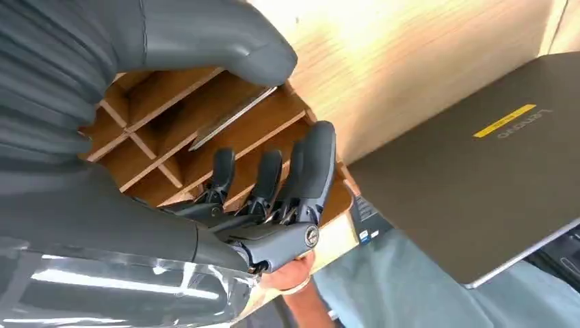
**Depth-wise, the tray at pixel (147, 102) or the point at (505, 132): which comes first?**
Going with the tray at pixel (147, 102).

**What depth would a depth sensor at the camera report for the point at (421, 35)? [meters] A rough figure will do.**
0.33 meters.

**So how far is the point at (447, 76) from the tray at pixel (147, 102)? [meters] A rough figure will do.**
0.37 meters

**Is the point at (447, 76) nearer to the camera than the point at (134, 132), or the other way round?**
The nearer one is the point at (134, 132).

